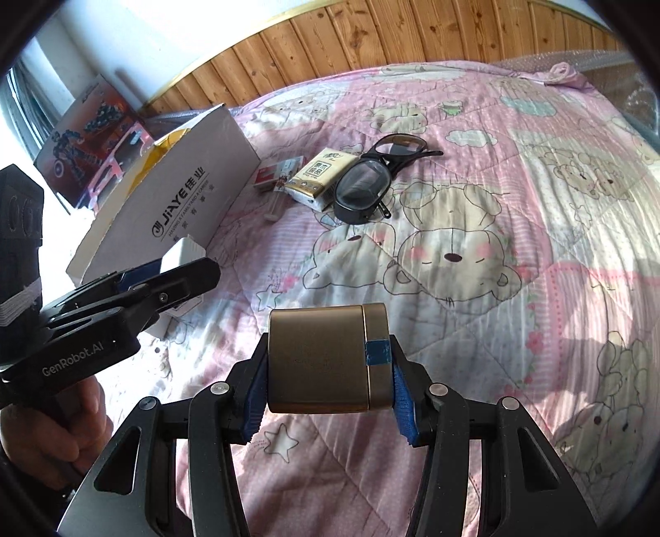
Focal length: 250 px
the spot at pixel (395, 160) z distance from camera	24.5 centimetres
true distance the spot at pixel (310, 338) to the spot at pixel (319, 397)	2.5 centimetres
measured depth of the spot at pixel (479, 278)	16.5 centimetres
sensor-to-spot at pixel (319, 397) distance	8.9 centimetres
